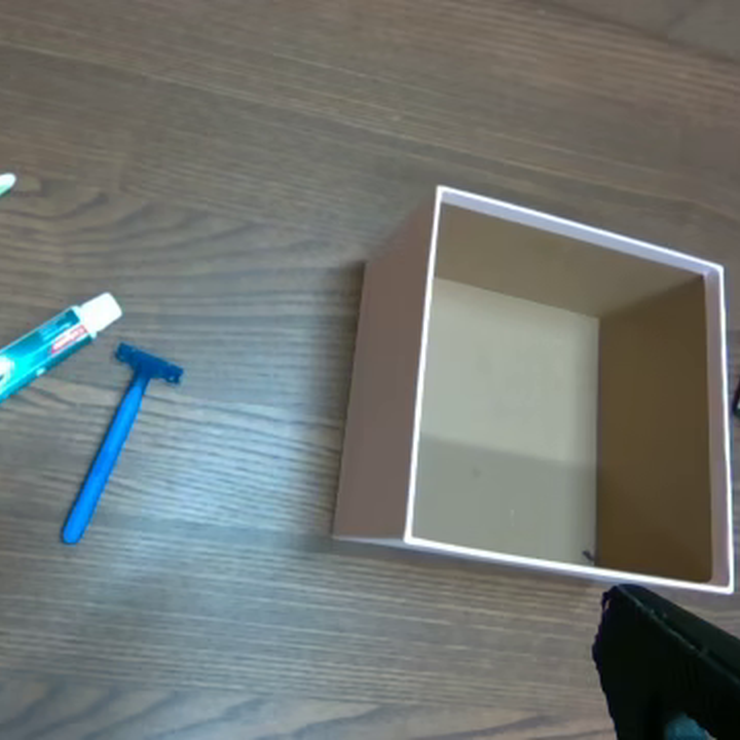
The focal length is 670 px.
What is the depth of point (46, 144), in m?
0.415
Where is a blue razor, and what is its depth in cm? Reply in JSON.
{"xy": [153, 368], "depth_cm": 38.7}
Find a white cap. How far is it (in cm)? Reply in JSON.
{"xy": [97, 311], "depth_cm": 37.8}
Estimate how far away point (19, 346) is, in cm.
36.5
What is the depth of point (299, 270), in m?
0.436
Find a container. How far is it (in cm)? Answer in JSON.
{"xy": [535, 445], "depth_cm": 44.8}
